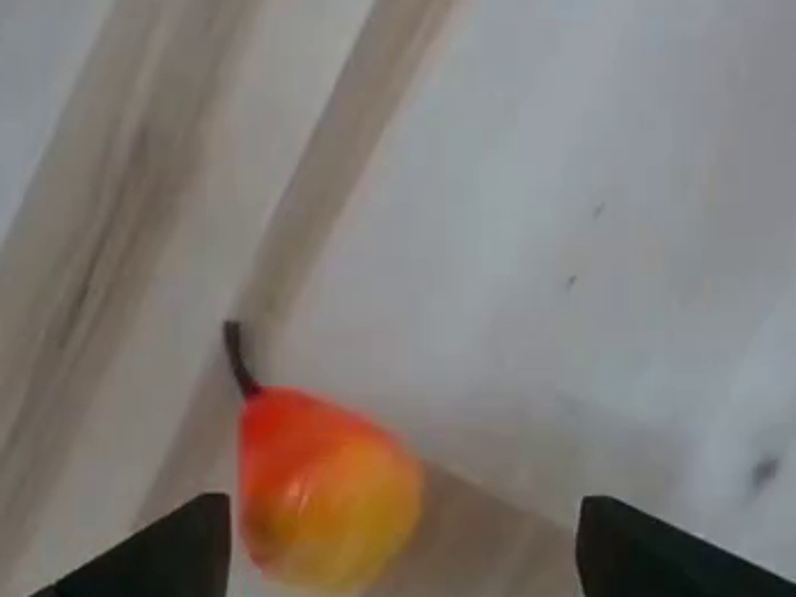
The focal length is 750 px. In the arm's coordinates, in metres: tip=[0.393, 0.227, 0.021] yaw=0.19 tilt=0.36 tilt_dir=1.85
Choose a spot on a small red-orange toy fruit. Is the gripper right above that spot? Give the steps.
Small red-orange toy fruit: pixel (326, 471)
Going straight down, the gripper lands at: (402, 512)
Gap right in the picture ≈ -0.013 m
Gap up in the picture ≈ 0.008 m
Picture right, in the arm's axes = (cos(yaw), sin(yaw)) = (cos(0.19), sin(0.19)) = (0.982, 0.189)
Picture up, in the arm's axes = (-sin(yaw), cos(yaw)) = (-0.189, 0.982)
Move = gap right × picture right + gap up × picture up = -0.013 × (0.982, 0.189) + 0.008 × (-0.189, 0.982) = (-0.014, 0.005) m
New position = tip + move = (0.393, 0.227) + (-0.014, 0.005) = (0.379, 0.232) m
Distance to move = √((-0.014)² + 0.005²) = 0.015 m
Lined up (within 0.02 m)? 0.015 < 0.02, so yes
